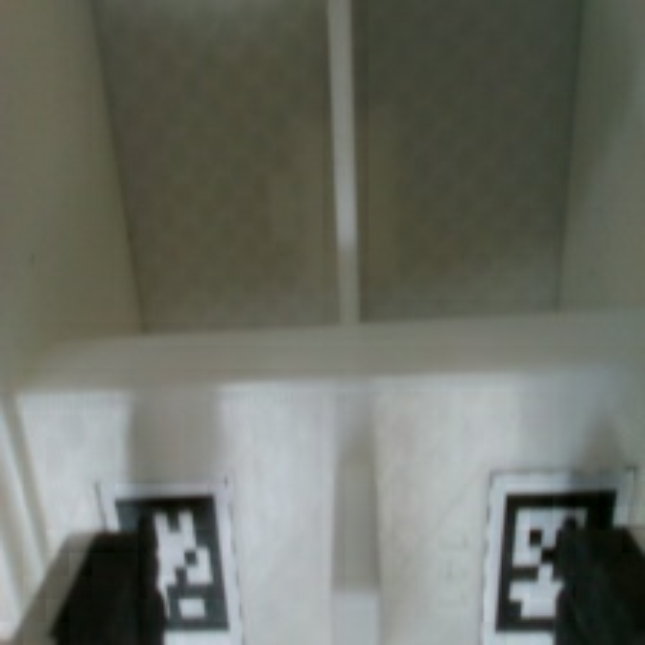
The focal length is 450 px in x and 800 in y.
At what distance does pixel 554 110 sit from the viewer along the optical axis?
0.398 ft

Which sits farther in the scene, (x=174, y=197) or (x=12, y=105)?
(x=174, y=197)

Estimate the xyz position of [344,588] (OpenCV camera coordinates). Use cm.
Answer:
(0.3, 2.3, 6.9)

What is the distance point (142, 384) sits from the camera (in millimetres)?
84

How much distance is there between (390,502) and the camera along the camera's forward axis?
0.280 feet

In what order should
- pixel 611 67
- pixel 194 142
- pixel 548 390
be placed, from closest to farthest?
pixel 548 390 → pixel 611 67 → pixel 194 142

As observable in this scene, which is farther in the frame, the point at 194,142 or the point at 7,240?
the point at 194,142

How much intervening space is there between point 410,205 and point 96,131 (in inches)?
3.33

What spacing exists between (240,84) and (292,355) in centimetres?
5.6

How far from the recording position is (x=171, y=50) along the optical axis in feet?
0.39

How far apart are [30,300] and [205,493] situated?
4.3 cm

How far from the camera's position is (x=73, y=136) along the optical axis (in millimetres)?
109

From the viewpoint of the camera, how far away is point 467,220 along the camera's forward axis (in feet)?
0.42

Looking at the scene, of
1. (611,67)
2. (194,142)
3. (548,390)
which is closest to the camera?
(548,390)

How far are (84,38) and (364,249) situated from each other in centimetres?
7.9

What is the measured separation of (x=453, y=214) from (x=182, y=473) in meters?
0.08

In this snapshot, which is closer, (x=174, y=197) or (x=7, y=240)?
(x=7, y=240)

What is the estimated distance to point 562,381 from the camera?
0.08 m

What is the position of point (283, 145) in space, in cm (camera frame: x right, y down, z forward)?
(-1.2, -2.7, 12.5)

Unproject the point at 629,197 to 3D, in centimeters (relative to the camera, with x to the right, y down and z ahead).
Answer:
(6.6, -1.5, 9.9)

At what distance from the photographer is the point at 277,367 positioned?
0.08m

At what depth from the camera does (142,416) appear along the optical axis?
3.31 inches

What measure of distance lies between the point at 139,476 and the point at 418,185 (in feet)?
0.27
